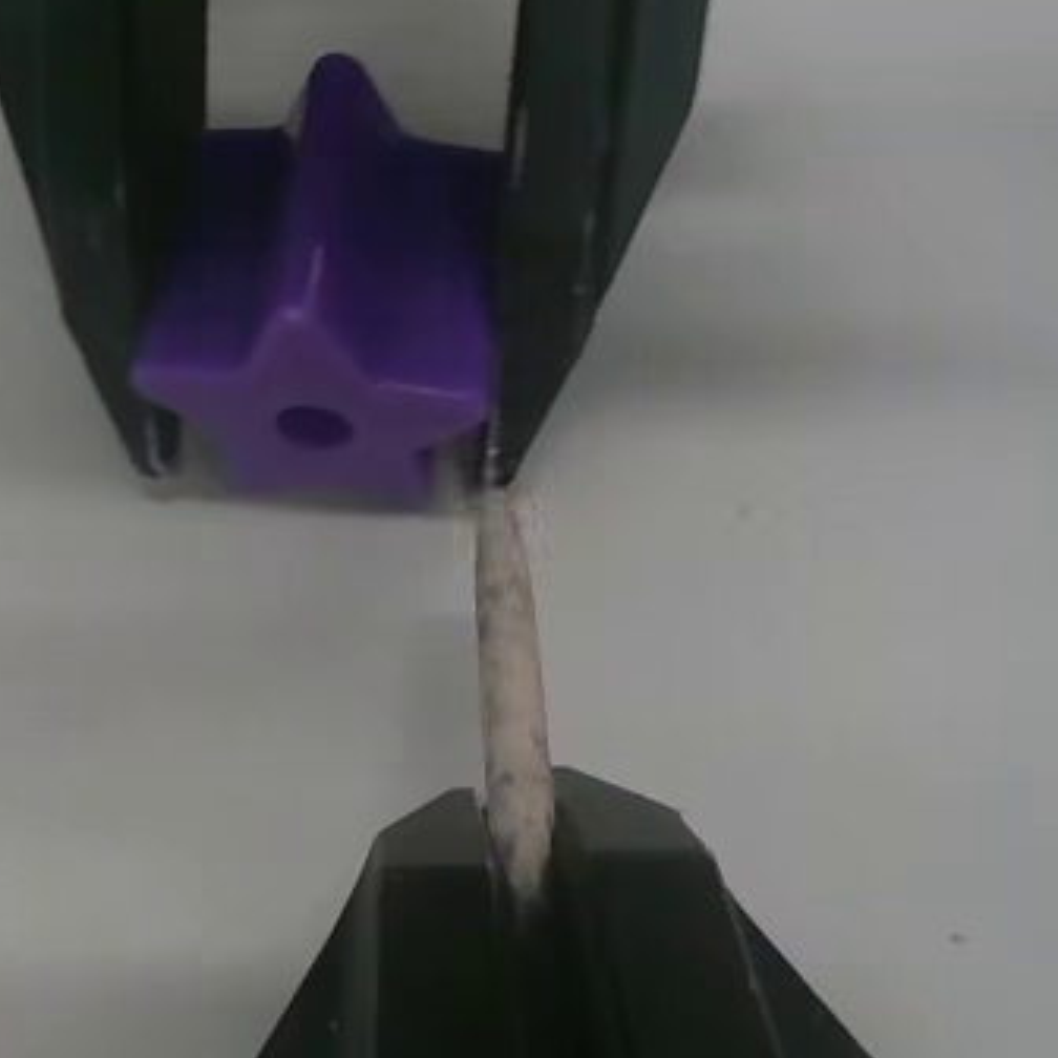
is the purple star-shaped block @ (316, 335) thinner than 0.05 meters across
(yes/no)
yes

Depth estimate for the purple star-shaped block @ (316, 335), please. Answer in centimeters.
10.7 centimeters

